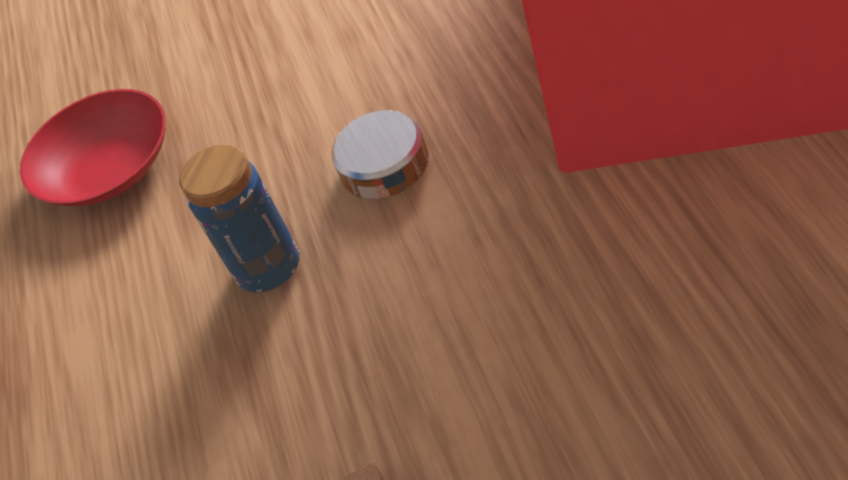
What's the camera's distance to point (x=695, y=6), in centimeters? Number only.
81.5

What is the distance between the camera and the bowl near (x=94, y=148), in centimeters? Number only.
112.9

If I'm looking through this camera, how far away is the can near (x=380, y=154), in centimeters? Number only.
97.6

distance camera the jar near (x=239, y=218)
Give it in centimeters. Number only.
87.8

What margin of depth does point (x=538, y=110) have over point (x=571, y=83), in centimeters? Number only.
13.7

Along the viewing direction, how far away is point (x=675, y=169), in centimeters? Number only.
92.9

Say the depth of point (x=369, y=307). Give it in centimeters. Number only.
91.5

